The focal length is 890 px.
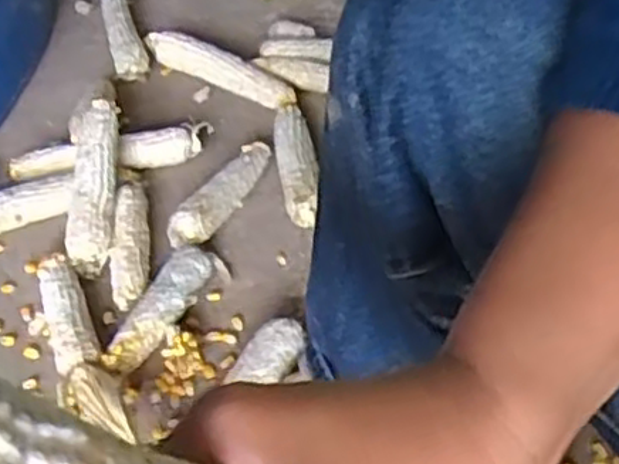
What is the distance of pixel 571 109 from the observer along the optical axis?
305mm

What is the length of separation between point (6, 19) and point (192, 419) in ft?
2.721

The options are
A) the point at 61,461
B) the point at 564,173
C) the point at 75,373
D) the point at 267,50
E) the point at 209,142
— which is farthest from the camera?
the point at 267,50

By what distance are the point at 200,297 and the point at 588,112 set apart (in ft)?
1.745

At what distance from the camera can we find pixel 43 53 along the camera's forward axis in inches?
40.71

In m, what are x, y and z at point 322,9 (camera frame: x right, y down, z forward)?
(0.017, -0.281, 1.141)

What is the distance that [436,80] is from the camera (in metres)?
0.355

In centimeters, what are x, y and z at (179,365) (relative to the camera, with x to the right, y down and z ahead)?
(-10.8, 11.1, 73.6)

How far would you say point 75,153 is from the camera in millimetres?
856

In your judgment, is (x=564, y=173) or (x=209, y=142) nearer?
(x=564, y=173)

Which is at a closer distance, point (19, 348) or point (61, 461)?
point (61, 461)

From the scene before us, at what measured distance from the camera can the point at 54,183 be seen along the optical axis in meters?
0.845

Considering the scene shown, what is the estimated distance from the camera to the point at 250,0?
114.2cm

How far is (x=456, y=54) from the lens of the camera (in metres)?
0.355

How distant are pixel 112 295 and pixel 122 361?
2.93 inches

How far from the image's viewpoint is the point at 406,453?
0.212 metres

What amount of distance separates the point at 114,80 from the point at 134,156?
0.149 meters

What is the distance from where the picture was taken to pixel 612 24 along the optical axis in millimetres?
310

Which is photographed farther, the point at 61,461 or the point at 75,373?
the point at 75,373

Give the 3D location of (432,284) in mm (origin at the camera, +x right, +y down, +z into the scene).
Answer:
(53, 23, 392)

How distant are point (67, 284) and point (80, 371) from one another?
0.095 m

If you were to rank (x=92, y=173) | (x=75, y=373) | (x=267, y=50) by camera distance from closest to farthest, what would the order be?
(x=75, y=373) → (x=92, y=173) → (x=267, y=50)

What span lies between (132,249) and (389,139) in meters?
0.476
